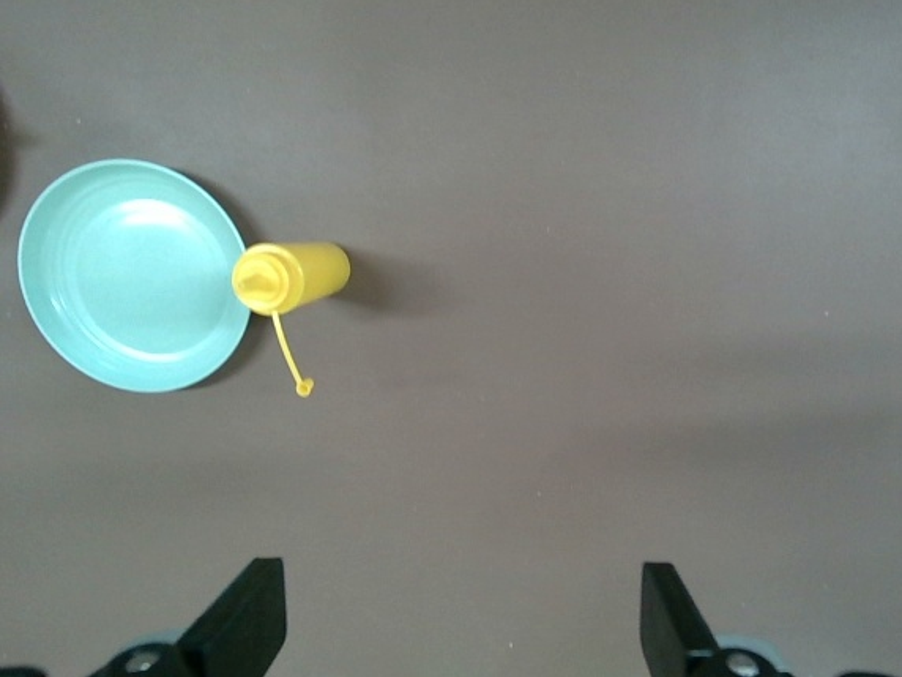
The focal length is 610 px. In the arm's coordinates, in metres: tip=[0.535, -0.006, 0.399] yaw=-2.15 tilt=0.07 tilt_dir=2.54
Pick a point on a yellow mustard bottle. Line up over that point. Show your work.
Yellow mustard bottle: pixel (289, 273)
Spot straight below the gripper: (492, 339)
Gap right in the picture ≈ -0.131 m
Gap up in the picture ≈ 0.069 m
Picture right, in the arm's axes = (cos(yaw), sin(yaw)) = (cos(-2.15), sin(-2.15)) = (-0.547, -0.837)
Picture up, in the arm's axes = (-sin(yaw), cos(yaw)) = (0.837, -0.547)
Move = gap right * picture right + gap up * picture up = -0.131 * (-0.547, -0.837) + 0.069 * (0.837, -0.547) = (0.129, 0.072) m
New position = tip + move = (0.535, -0.006) + (0.129, 0.072) = (0.664, 0.066) m
Distance to move = sqrt(0.129^2 + 0.072^2) = 0.148 m
Lined up before the move (within 0.02 m)? 0.148 >= 0.02, so no
